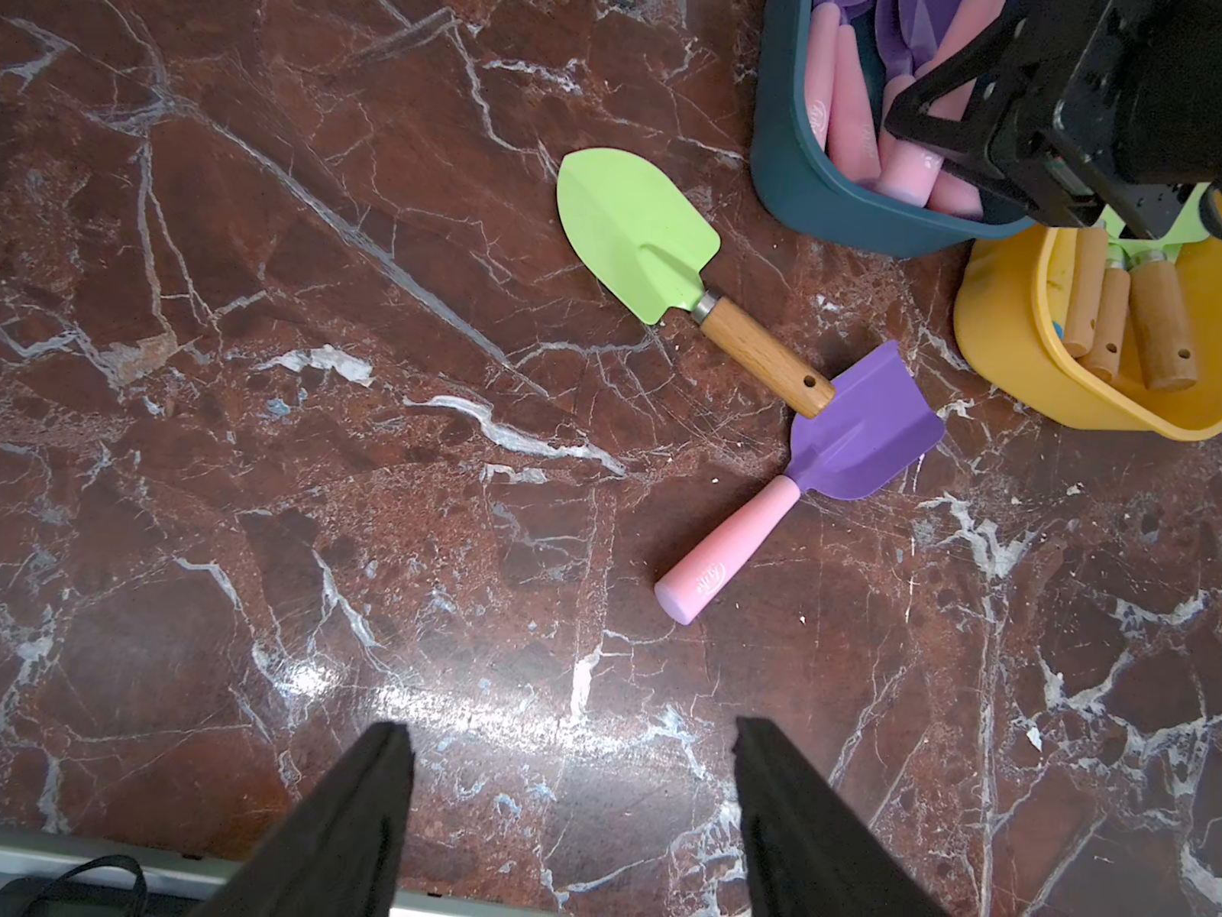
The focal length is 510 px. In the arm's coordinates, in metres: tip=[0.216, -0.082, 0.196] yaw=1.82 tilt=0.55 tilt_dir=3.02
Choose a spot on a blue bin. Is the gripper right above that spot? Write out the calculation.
Blue bin: at (835, 212)
Going straight down, the gripper lands at: (494, 570)
Offset right in the image ~ 0.177 m
Offset up in the image ~ 0.180 m
Image right, in the arm's axes = (cos(yaw), sin(yaw)) = (cos(1.82), sin(1.82)) = (-0.247, 0.969)
Image up, in the arm's axes = (-sin(yaw), cos(yaw)) = (-0.969, -0.247)
Move = offset right * image right + offset up * image up = 0.177 * (-0.247, 0.969) + 0.180 * (-0.969, -0.247) = (-0.218, 0.127) m
New position = tip + move = (0.216, -0.082) + (-0.218, 0.127) = (-0.002, 0.045) m
Length of the move = sqrt((-0.218)**2 + 0.127**2) = 0.252 m
Lined up (within 0.02 m)? 0.252 >= 0.02, so no
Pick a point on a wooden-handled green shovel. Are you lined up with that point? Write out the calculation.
Wooden-handled green shovel: at (646, 243)
Going straight down, the gripper lands at: (494, 570)
Offset right in the image ~ 0.086 m
Offset up in the image ~ 0.173 m
Image right, in the arm's axes = (cos(yaw), sin(yaw)) = (cos(1.82), sin(1.82)) = (-0.247, 0.969)
Image up, in the arm's axes = (-sin(yaw), cos(yaw)) = (-0.969, -0.247)
Move = offset right * image right + offset up * image up = 0.086 * (-0.247, 0.969) + 0.173 * (-0.969, -0.247) = (-0.189, 0.041) m
New position = tip + move = (0.216, -0.082) + (-0.189, 0.041) = (0.027, -0.041) m
Length of the move = sqrt((-0.189)**2 + 0.041**2) = 0.193 m
Lined up (within 0.02 m)? 0.193 >= 0.02, so no
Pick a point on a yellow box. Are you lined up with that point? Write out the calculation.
Yellow box: at (1008, 338)
Going straight down, the gripper lands at: (494, 570)
Offset right in the image ~ 0.293 m
Offset up in the image ~ 0.121 m
Image right, in the arm's axes = (cos(yaw), sin(yaw)) = (cos(1.82), sin(1.82)) = (-0.247, 0.969)
Image up, in the arm's axes = (-sin(yaw), cos(yaw)) = (-0.969, -0.247)
Move = offset right * image right + offset up * image up = 0.293 * (-0.247, 0.969) + 0.121 * (-0.969, -0.247) = (-0.190, 0.254) m
New position = tip + move = (0.216, -0.082) + (-0.190, 0.254) = (0.026, 0.172) m
Length of the move = sqrt((-0.190)**2 + 0.254**2) = 0.317 m
Lined up (within 0.02 m)? 0.317 >= 0.02, so no
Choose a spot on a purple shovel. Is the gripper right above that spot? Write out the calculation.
Purple shovel: at (875, 428)
Going straight down, the gripper lands at: (494, 570)
Offset right in the image ~ 0.232 m
Offset up in the image ~ 0.075 m
Image right, in the arm's axes = (cos(yaw), sin(yaw)) = (cos(1.82), sin(1.82)) = (-0.247, 0.969)
Image up, in the arm's axes = (-sin(yaw), cos(yaw)) = (-0.969, -0.247)
Move = offset right * image right + offset up * image up = 0.232 * (-0.247, 0.969) + 0.075 * (-0.969, -0.247) = (-0.130, 0.206) m
New position = tip + move = (0.216, -0.082) + (-0.130, 0.206) = (0.086, 0.124) m
Length of the move = sqrt((-0.130)**2 + 0.206**2) = 0.244 m
Lined up (within 0.02 m)? 0.244 >= 0.02, so no
